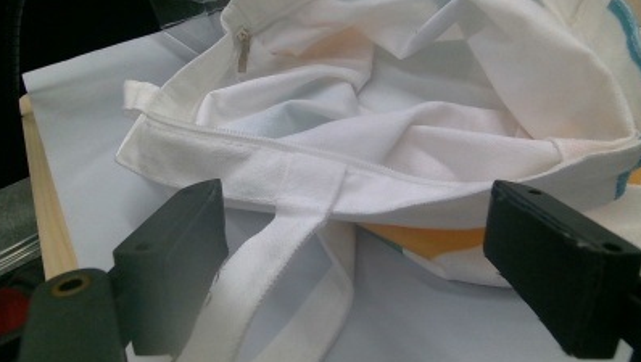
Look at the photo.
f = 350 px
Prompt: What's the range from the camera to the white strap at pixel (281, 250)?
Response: 10.5 cm.

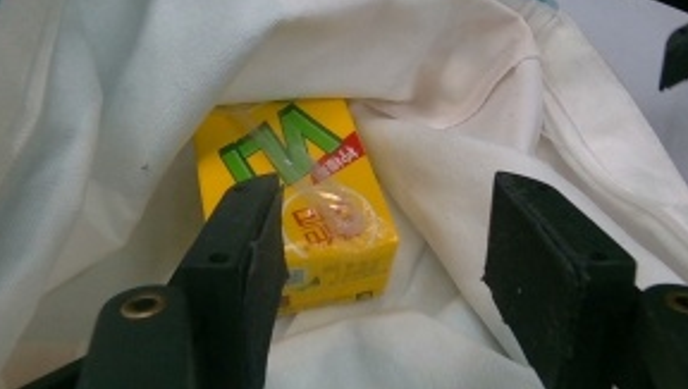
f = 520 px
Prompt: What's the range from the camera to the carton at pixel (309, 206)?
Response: 18.5 cm.

